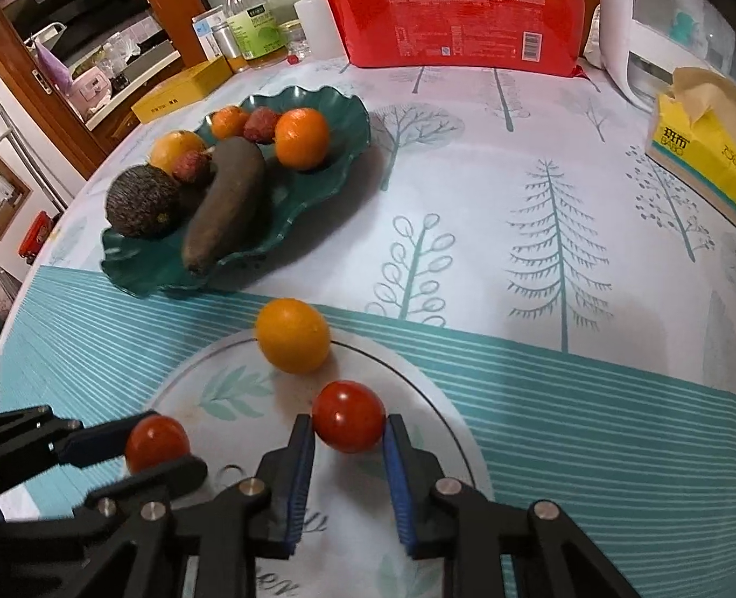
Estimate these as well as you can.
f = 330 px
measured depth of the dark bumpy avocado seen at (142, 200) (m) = 0.188
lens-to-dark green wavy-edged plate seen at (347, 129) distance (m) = 0.220
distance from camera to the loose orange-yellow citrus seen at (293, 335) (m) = 0.130
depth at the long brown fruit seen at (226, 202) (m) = 0.164
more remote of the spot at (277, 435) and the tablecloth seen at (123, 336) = tablecloth seen at (123, 336)
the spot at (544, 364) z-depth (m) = 0.131
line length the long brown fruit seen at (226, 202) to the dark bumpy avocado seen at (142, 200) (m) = 0.087
